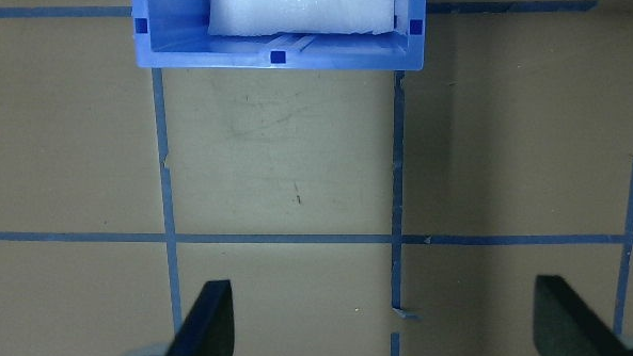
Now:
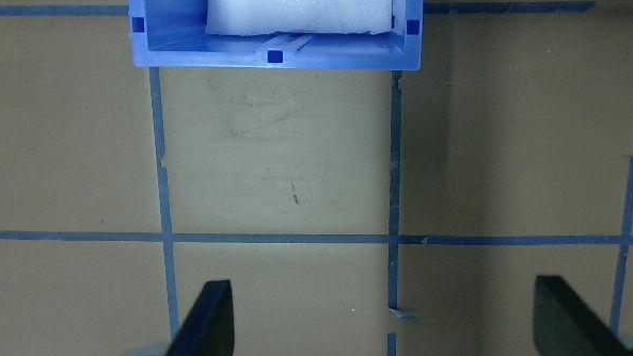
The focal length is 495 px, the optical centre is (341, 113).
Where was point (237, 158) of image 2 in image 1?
[240, 158]
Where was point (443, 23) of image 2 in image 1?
[445, 23]
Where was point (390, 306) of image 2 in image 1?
[393, 306]
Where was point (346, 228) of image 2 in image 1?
[349, 228]
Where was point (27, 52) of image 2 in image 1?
[30, 54]
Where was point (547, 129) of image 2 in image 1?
[549, 128]
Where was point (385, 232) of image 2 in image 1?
[388, 232]
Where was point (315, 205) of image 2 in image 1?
[318, 205]
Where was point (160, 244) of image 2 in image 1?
[163, 245]
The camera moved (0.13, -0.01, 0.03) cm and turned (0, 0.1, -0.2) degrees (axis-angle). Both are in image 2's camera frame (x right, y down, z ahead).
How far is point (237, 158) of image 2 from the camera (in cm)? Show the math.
Match in image 1: (240, 158)
Lens distortion: small
With the camera's turn undone = (240, 158) rotated by (0, -0.1, 0.2) degrees = (239, 158)
Shift in x = 239 - 237 = 2 px, too small to triangulate
Depth by eye ≈ 50.7 cm
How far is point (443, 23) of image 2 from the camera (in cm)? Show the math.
Match in image 1: (445, 23)
Lens distortion: small
With the camera's turn undone = (445, 23) rotated by (0, -0.1, 0.2) degrees = (444, 23)
Shift in x = 444 - 443 = 1 px, too small to triangulate
Depth by eye ≈ 47.2 cm
